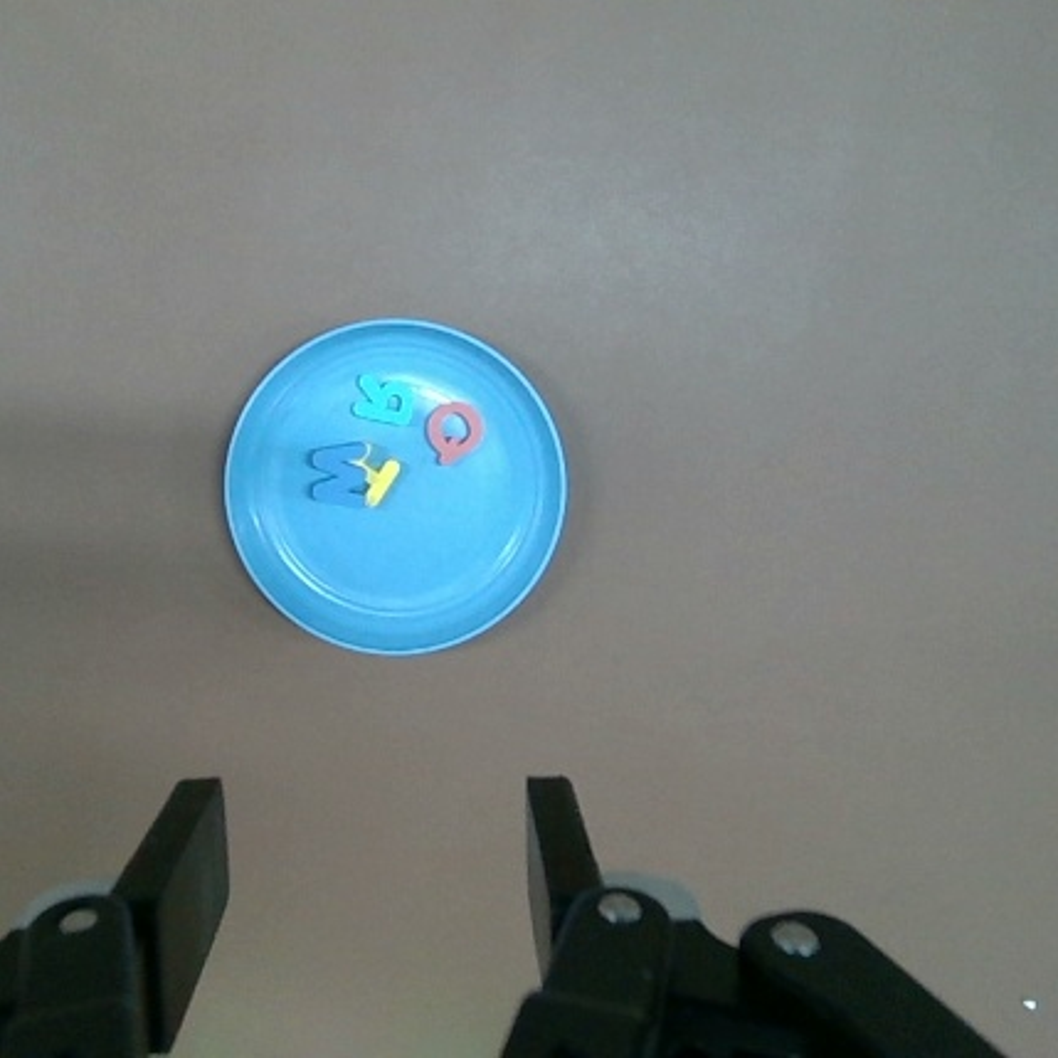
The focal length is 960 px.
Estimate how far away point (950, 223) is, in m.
0.56
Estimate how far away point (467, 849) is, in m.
0.61
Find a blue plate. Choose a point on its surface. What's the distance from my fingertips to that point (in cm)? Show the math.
Where the fingertips would meet: pixel (373, 817), depth ~ 16.4 cm
Blue plate: pixel (395, 479), depth ~ 56.9 cm
Ahead = object depth - fingertip depth = 56.9 - 16.4 = 40.5 cm
Right of the fingertips ~ -1.4 cm
Down from the fingertips ~ -5.4 cm
Distance = sqrt(ahead**2 + right**2 + down**2) = sqrt(40.5**2 + (-1.4)**2 + (-5.4)**2) = 40.9 cm
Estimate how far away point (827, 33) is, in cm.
53.9
